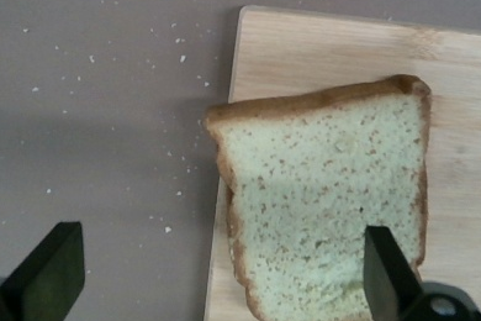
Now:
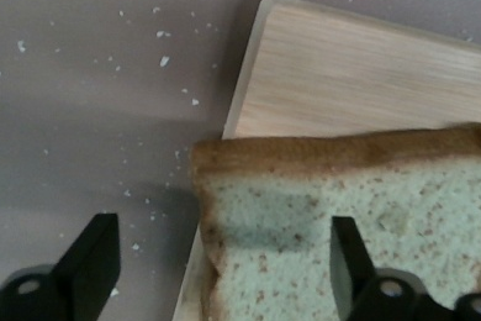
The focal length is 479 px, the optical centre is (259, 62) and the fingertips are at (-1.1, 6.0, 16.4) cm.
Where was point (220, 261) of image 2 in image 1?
[232, 182]
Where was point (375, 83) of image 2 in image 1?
[323, 54]
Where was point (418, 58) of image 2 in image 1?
[349, 34]
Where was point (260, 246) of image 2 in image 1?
[257, 170]
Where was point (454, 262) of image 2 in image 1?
[397, 173]
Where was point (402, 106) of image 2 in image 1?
[344, 68]
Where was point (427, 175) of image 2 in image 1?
[363, 111]
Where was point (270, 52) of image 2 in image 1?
[247, 41]
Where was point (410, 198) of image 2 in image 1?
[354, 127]
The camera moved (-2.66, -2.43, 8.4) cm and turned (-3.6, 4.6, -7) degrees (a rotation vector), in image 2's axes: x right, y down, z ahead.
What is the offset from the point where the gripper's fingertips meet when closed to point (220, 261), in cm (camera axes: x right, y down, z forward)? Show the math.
In image 1: (232, 182)
Lens distortion: small
With the camera's turn undone = (232, 182) rotated by (3.6, -4.6, 7) degrees = (181, 145)
Disparity in y = 145 - 261 = -116 px
Pixels from centre = 145 - 62 = 83 px
Depth = (focal length × move down - pixels from centre × move ahead) / disparity = (479 × (-2.43) - 83 × 8.4) / (-116) = (-1163.97 - 697.2) / (-116) = -1861.17 / (-116) = 16.0 cm
Right of the camera = (x - centre x) × depth / focal length = (220 - 259) × 16.0 / 479 = -1.3 cm
Down from the camera = (y - centre y) × depth / focal length = (261 - 62) × 16.0 / 479 = 6.6 cm
Offset = (right, down, depth) - fingertips = (-1.3, 6.6, 16.0) - (-1.1, 6.0, 16.4) = (-0.2, 0.6, -0.4) cm
Between the fingers? yes
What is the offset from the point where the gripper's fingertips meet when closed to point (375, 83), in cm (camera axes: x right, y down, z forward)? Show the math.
In image 1: (323, 54)
Lens distortion: small
With the camera's turn undone = (323, 54) rotated by (3.6, -4.6, 7) degrees = (287, 30)
Disparity in x = 287 - 375 = -88 px
Pixels from centre = 287 - 259 = 28 px
Depth = (focal length × move right - pixels from centre × move ahead) / disparity = (479 × (-2.66) - 28 × 8.4) / (-88) = (-1274.14 - 235.2) / (-88) = -1509.34 / (-88) = 17.2 cm
Right of the camera = (x - centre x) × depth / focal length = (375 - 259) × 17.2 / 479 = 4.2 cm
Down from the camera = (y - centre y) × depth / focal length = (83 - 62) × 17.2 / 479 = 0.8 cm
Offset = (right, down, depth) - fingertips = (4.2, 0.8, 17.2) - (-1.1, 6.0, 16.4) = (5.3, -5.2, 0.8) cm
Between the fingers? no
